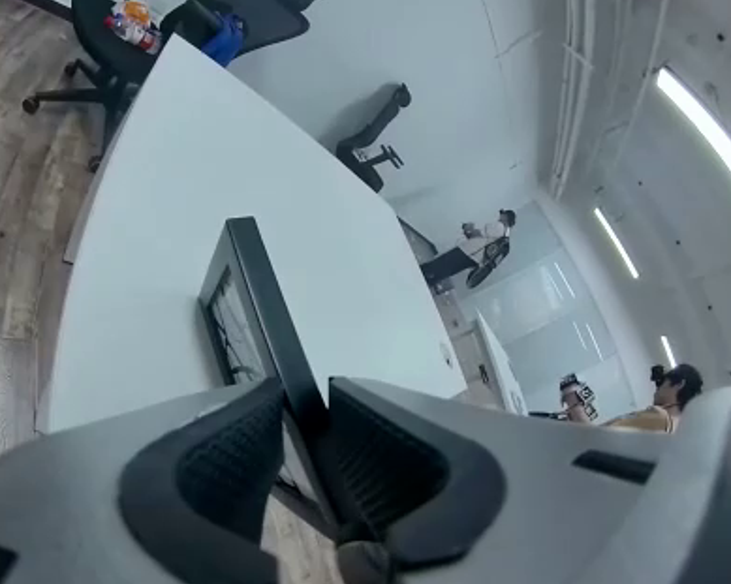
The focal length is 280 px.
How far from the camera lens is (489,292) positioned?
544.3cm

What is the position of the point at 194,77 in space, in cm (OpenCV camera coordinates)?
(-23.4, -30.3, 28.3)

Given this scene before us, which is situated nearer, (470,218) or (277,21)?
(277,21)

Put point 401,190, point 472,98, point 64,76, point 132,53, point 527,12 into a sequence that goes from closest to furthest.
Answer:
point 132,53, point 64,76, point 527,12, point 472,98, point 401,190

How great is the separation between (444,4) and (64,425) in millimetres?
2703

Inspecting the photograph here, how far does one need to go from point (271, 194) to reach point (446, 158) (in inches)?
136.55

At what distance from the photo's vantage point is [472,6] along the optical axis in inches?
61.67

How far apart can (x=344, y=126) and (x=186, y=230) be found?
8.332ft

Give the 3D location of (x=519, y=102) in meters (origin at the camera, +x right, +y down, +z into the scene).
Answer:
(1.913, -2.094, 2.787)

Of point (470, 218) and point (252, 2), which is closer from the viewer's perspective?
point (252, 2)

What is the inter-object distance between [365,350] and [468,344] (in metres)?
1.539

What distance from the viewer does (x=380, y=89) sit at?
2.050m

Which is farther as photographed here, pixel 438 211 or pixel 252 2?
pixel 438 211

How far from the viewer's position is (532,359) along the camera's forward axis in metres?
4.996

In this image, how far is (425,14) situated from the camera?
1.530 meters

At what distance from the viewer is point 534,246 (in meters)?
5.097

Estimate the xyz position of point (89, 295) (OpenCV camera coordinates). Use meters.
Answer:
(-0.160, 0.010, 0.121)

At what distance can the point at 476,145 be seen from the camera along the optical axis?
10.645 ft

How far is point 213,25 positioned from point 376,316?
899mm

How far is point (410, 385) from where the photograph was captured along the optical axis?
1.509ft

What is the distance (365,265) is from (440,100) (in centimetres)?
270.7

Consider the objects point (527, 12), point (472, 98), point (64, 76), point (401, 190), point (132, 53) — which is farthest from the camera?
point (401, 190)

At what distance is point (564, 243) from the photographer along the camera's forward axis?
4823mm
